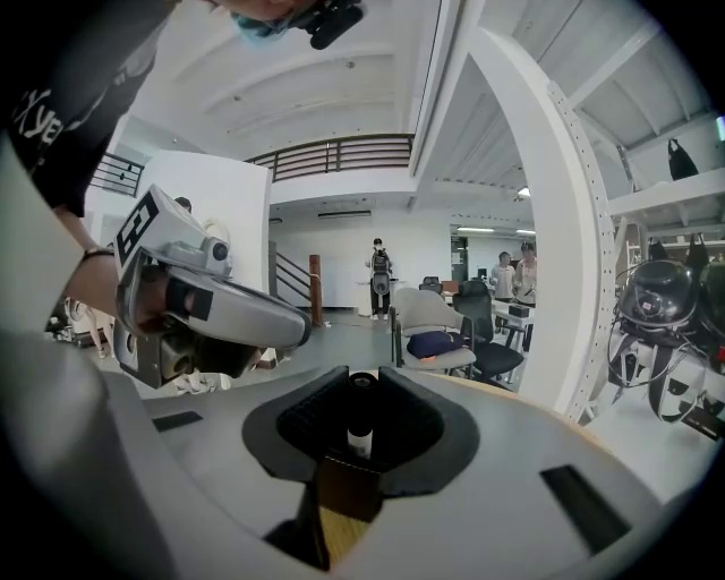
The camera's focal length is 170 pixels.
Estimate how far the point at x=249, y=207 lies from the point at x=419, y=272 in the physical scene. [m] about 3.49 m
What's the camera's distance to the point at x=242, y=304 (m)? about 0.10 m
Along the viewing direction, how far away is the point at x=245, y=249 (m)? about 1.50 m
Am I right that the point at x=419, y=272 is closer to the camera than the point at x=249, y=207, or not? (yes/no) no
Measure the straight-line distance from the point at x=242, y=304 to the point at x=467, y=342. [m] about 1.24 m
What's the camera depth reading for the point at x=230, y=225 (m)? about 1.48 m
Please tell me whether the point at x=429, y=279 or the point at x=467, y=342 is farther from the camera. the point at x=429, y=279
what's the real distance the point at x=230, y=225 to the point at x=429, y=279
[m] about 3.42 m
